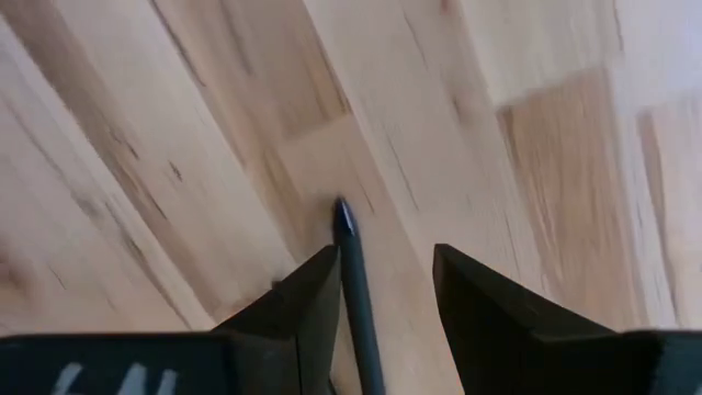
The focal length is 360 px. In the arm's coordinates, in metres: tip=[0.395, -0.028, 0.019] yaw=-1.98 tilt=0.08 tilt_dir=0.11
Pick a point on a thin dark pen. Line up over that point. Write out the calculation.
Thin dark pen: at (353, 279)
Going straight down, the gripper lands at: (386, 227)
Gap right in the image ≈ -0.012 m
Gap up in the image ≈ -0.020 m
Image right, in the arm's axes = (cos(yaw), sin(yaw)) = (cos(-1.98), sin(-1.98)) = (-0.398, -0.917)
Image up, in the arm's axes = (-sin(yaw), cos(yaw)) = (0.917, -0.398)
Move = gap right · image right + gap up · image up = -0.012 · (-0.398, -0.917) + (-0.020) · (0.917, -0.398) = (-0.014, 0.019) m
Target = tip + move = (0.395, -0.028) + (-0.014, 0.019) = (0.381, -0.009) m
Distance to move = √((-0.014)² + 0.019²) = 0.024 m
Lined up to begin with (within 0.02 m)? 0.024 ≥ 0.02, so no
